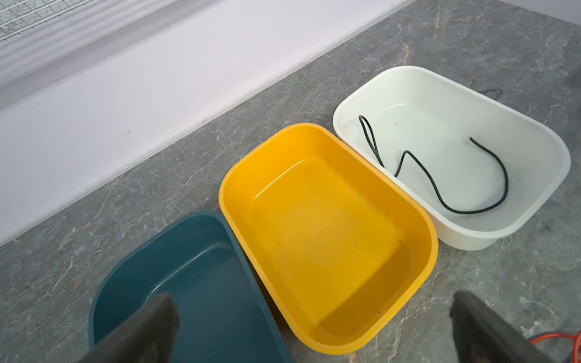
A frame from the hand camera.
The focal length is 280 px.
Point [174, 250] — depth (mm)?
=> 371
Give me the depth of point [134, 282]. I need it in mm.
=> 359
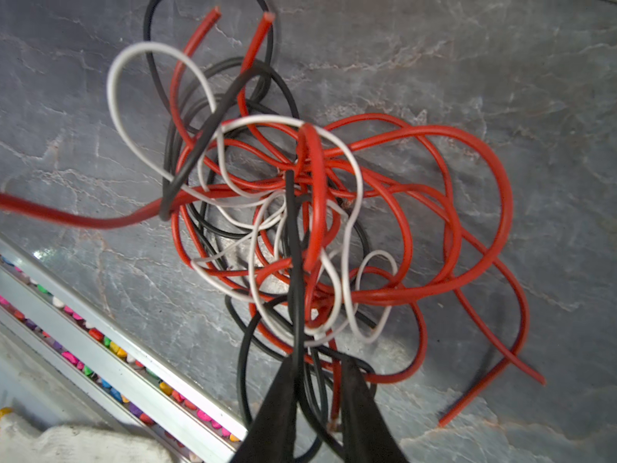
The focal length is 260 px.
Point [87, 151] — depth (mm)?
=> 186
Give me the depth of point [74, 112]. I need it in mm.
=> 186
